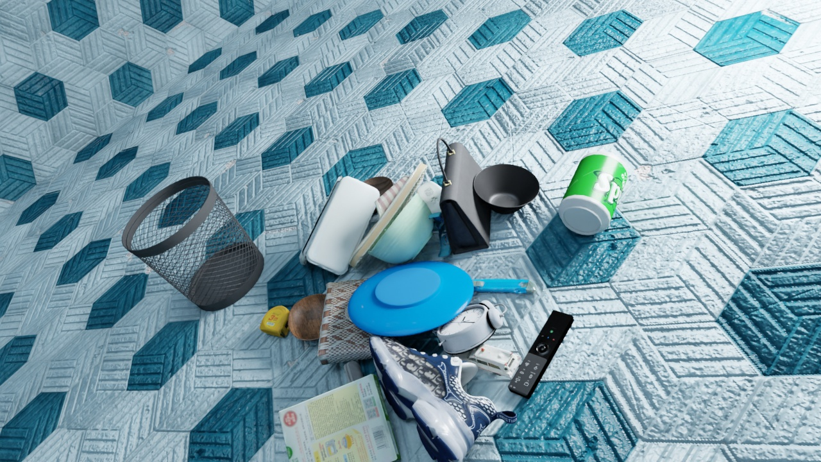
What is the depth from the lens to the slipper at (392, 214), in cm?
121.0
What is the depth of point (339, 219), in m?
1.216
